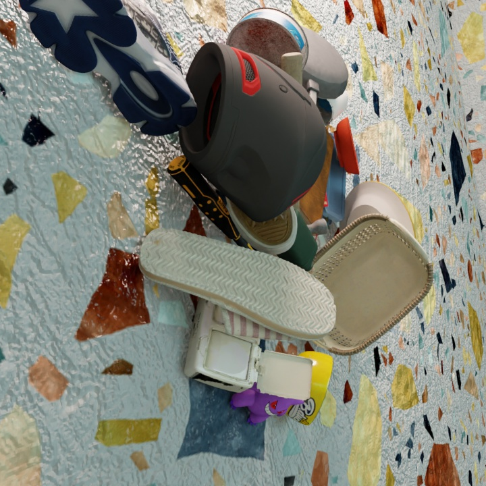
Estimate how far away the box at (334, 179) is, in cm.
130.7
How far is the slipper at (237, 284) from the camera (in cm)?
79.3
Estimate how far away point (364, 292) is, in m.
1.031
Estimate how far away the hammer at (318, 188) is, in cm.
96.5
